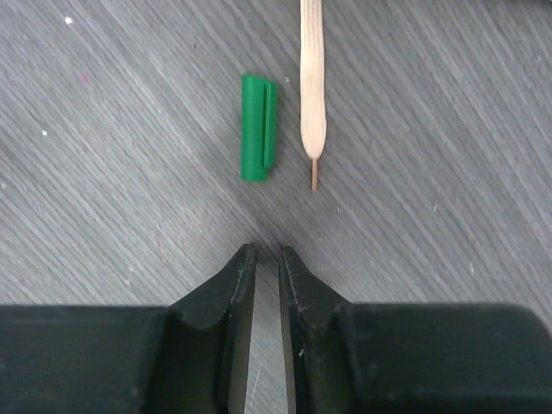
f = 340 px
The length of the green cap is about 40 mm.
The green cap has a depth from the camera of 131 mm.
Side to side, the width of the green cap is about 13 mm.
